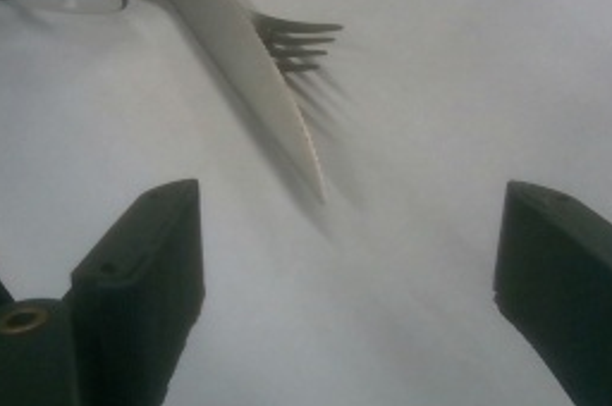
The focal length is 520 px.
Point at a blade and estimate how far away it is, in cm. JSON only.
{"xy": [206, 5], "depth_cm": 19.7}
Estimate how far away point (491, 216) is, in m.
0.173
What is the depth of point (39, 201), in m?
0.195
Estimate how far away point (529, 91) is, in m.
0.184
